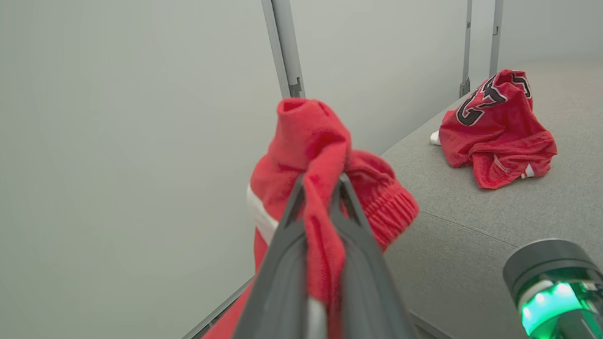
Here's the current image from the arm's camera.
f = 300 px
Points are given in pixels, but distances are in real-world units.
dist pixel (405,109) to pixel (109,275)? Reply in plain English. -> Around 1.011 meters.
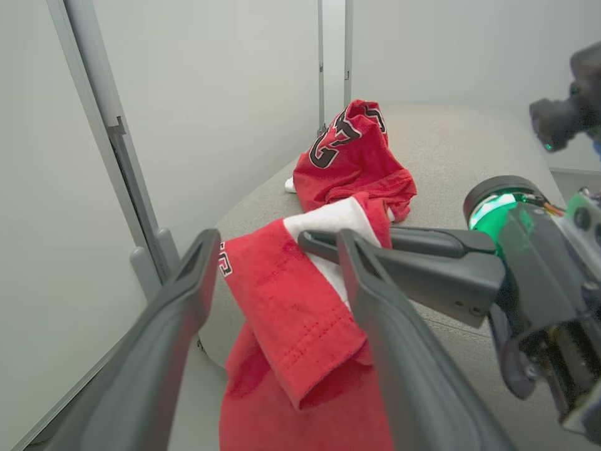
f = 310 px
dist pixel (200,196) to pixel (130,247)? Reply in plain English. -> Around 0.236 meters.
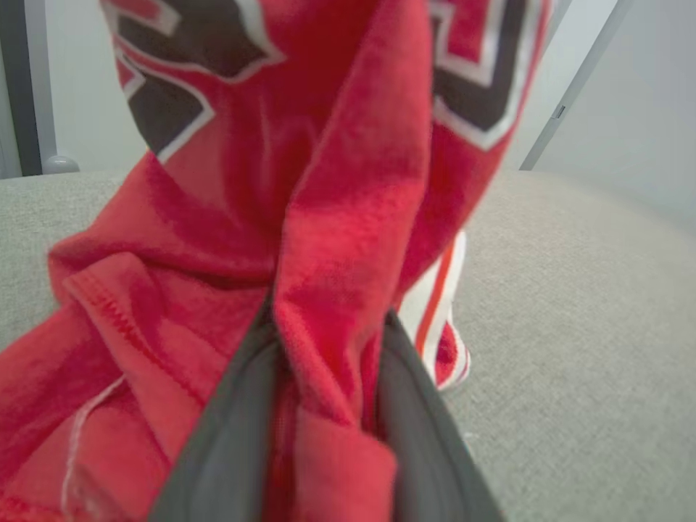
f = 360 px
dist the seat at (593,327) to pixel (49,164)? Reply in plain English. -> Around 0.587 meters.
